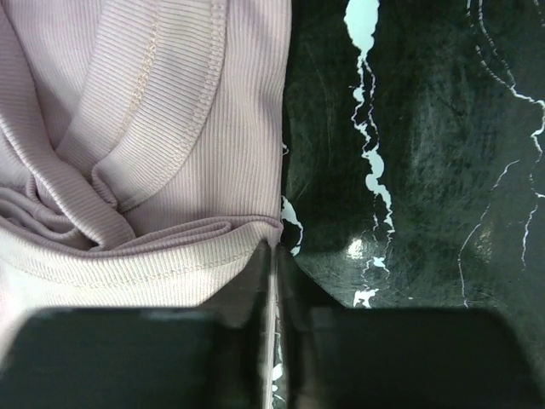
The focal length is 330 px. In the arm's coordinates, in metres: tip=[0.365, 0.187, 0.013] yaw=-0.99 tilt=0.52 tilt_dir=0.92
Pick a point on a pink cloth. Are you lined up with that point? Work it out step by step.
Pink cloth: pixel (128, 111)
Going straight down, the gripper lands at: (273, 248)
Error right in the image ≈ -0.053 m
Error up in the image ≈ 0.061 m
Image right, in the arm's axes = (cos(yaw), sin(yaw)) = (cos(-0.99), sin(-0.99)) = (0.549, -0.836)
Image up, in the arm's axes = (-sin(yaw), cos(yaw)) = (0.836, 0.549)
Move = error right * image right + error up * image up = -0.053 * (0.549, -0.836) + 0.061 * (0.836, 0.549) = (0.022, 0.078) m
Target = tip + move = (0.365, 0.187) + (0.022, 0.078) = (0.387, 0.265) m
Length of the move = sqrt(0.022^2 + 0.078^2) = 0.081 m
Lined up (within 0.02 m)? 0.081 >= 0.02, so no
